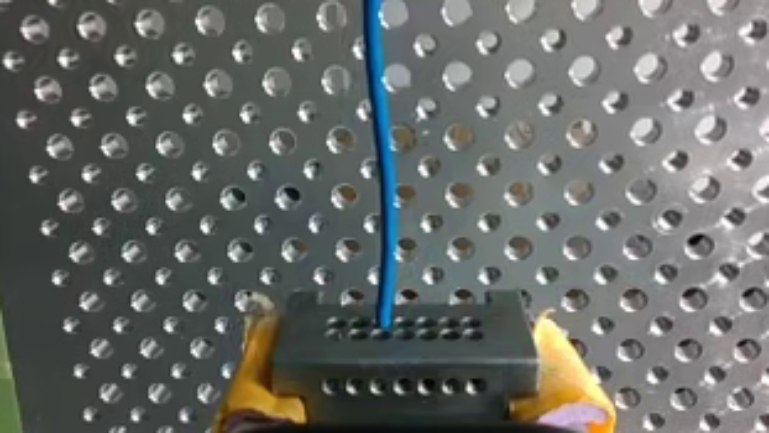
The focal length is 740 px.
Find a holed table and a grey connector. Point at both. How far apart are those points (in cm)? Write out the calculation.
Holed table: at (668, 174), depth ≈ 24.7 cm
Grey connector: at (404, 345), depth ≈ 12.5 cm
Difference across the image ≈ 9.8 cm
Depth difference = 24.7 − 12.5 = 12.2 cm
Total distance = √(difference across the image² + depth difference²) = √(9.8² + 12.2²) = 15.6 cm
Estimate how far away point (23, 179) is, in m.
0.269
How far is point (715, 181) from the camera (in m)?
0.247
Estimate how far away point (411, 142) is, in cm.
25.2
